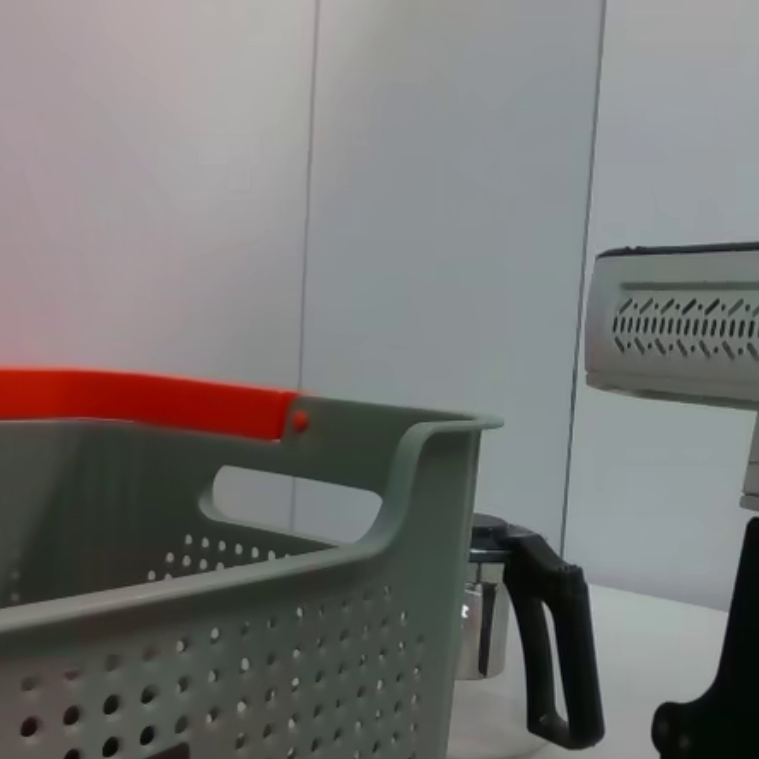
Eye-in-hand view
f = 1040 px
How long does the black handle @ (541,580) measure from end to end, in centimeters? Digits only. 10.7
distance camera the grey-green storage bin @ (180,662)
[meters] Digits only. 0.262
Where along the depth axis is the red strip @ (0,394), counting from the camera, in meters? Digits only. 0.475
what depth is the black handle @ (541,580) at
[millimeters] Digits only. 529
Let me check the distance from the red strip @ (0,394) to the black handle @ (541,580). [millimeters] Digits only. 269
